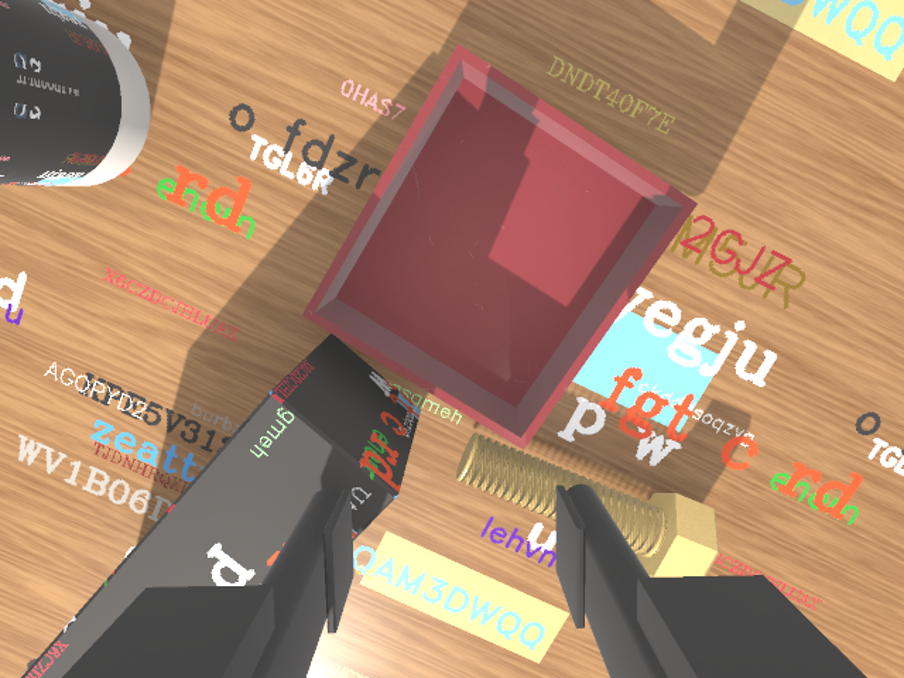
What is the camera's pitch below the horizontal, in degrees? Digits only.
77

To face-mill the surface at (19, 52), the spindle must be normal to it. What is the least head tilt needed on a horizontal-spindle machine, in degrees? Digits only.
0

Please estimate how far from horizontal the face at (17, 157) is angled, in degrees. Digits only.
90

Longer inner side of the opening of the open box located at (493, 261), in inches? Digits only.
3

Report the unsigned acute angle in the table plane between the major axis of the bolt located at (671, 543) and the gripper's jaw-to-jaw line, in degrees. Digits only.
24

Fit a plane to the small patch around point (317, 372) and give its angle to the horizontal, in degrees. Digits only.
90

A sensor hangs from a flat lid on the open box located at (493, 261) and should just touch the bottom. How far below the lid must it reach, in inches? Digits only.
1

